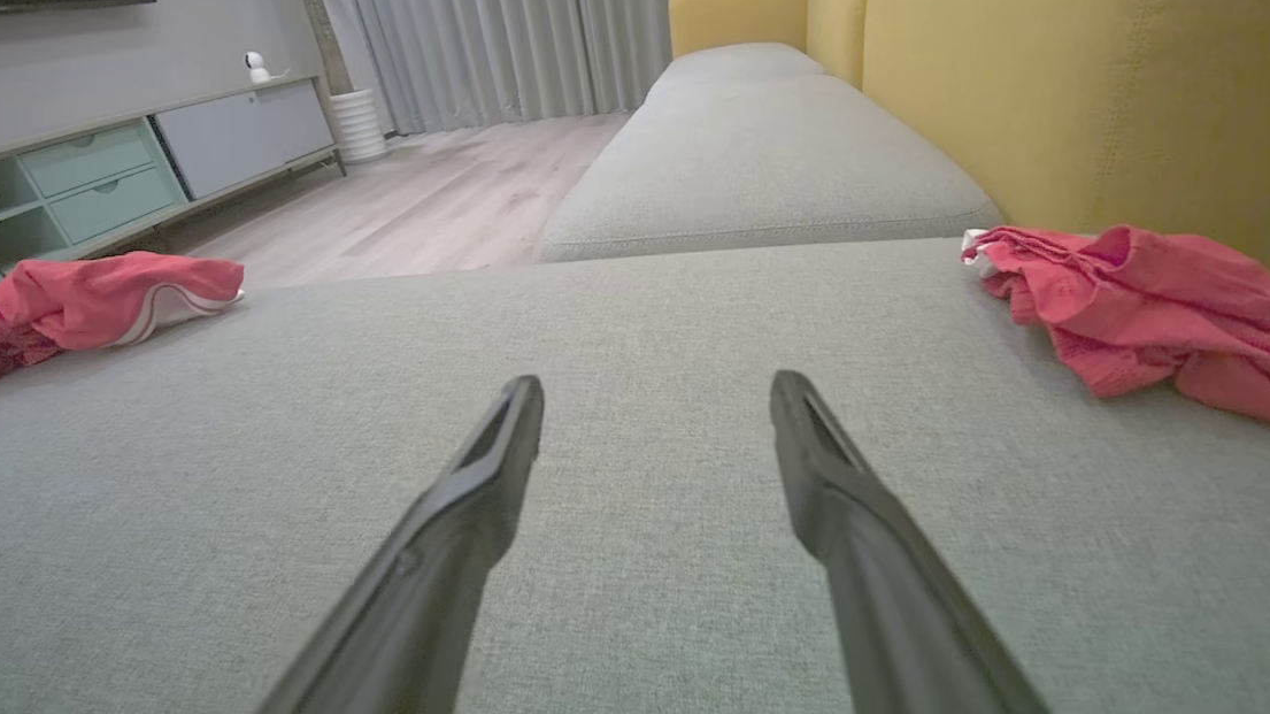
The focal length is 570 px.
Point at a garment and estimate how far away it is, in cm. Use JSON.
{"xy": [89, 304], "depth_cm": 42.5}
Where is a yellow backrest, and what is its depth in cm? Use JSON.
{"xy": [1125, 45], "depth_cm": 46.9}
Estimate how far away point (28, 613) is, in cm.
23.5
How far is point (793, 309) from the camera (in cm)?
35.8
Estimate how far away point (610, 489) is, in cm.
24.7
